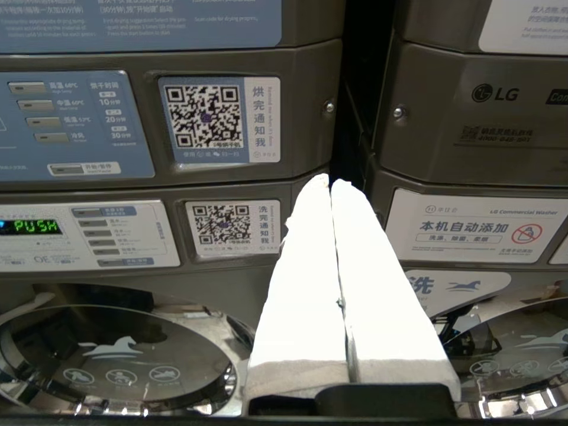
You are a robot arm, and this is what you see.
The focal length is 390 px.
> hey which is further back, pixel (165, 125) or pixel (40, 256)
Pixel (40, 256).
> is pixel (22, 223) nearer to camera compared to pixel (277, 49)
Answer yes or no.
No.
> Tell me which of pixel (138, 368) and pixel (70, 208) is more distant from the lens.
Pixel (138, 368).
> Estimate the distance between the camera and pixel (532, 120). I need it in centimeters.
33.3 centimeters.
> How distant is pixel (138, 368) from pixel (70, 208) (centimeters)?
38.3 centimeters.
